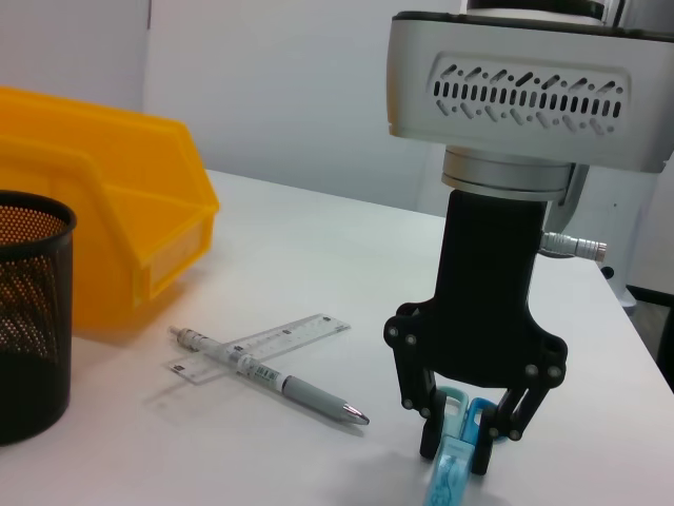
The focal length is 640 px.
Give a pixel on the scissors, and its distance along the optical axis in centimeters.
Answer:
(451, 474), 33.2 centimeters

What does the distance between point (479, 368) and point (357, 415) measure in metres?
0.100

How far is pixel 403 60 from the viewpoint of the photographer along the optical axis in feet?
0.747

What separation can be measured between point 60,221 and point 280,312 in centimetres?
19.6

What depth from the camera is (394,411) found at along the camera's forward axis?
1.283 ft

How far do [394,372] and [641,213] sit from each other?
6.030ft

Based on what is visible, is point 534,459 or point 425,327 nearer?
point 425,327

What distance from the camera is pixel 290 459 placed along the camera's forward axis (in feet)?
1.099

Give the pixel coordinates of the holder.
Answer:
(32, 316)

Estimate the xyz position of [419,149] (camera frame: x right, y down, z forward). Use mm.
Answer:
(127, -151, 908)

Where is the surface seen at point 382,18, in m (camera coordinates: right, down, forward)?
(0.069, -0.309, 0.839)

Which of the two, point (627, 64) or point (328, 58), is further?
point (328, 58)

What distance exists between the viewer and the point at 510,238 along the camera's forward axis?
0.861 feet

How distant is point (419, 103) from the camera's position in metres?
0.231

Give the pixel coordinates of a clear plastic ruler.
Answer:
(295, 335)

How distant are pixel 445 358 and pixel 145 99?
712 millimetres

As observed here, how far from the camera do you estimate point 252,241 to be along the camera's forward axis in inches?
24.59

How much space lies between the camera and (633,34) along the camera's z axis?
0.677 feet

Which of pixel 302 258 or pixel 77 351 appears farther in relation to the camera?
pixel 302 258

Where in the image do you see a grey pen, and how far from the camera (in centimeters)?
(269, 375), 38.9 centimeters

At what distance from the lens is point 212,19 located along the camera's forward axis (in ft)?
2.759
